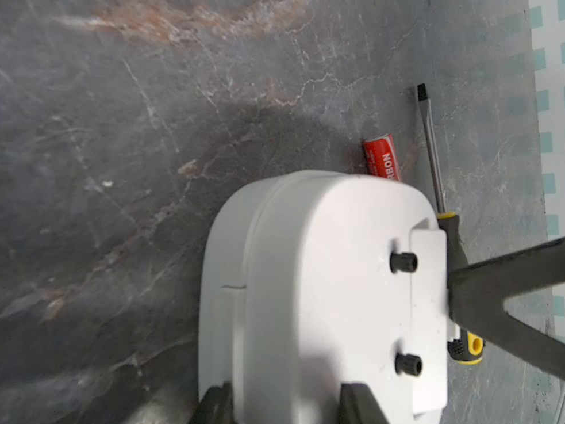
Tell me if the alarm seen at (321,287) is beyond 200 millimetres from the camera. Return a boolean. false
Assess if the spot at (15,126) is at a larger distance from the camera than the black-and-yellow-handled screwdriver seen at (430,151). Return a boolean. false
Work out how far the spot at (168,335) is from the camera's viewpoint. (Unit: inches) 4.2 inches
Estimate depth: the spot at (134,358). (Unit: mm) 100 millimetres
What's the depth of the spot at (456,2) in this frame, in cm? 29.5 centimetres
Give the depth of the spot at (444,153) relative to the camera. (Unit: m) 0.265 metres
